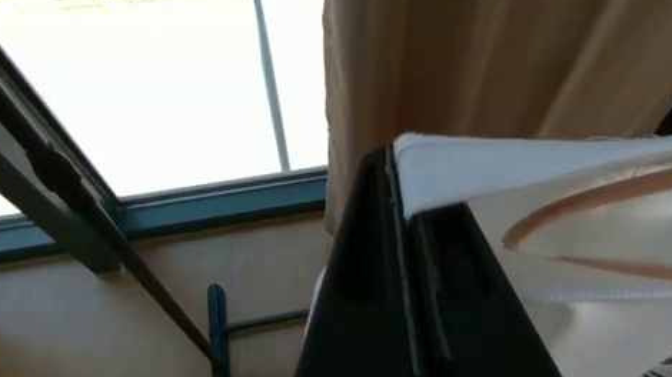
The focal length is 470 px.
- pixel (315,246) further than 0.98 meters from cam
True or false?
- True.
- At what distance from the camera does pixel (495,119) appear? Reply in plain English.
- I'd say 0.851 meters.
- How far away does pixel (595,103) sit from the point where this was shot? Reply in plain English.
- Around 0.838 meters.
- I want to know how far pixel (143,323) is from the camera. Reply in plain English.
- It's about 1.215 meters away.
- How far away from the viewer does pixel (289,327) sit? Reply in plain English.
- Somewhere near 1.187 meters.
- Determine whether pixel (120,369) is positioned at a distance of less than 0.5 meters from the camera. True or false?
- False.
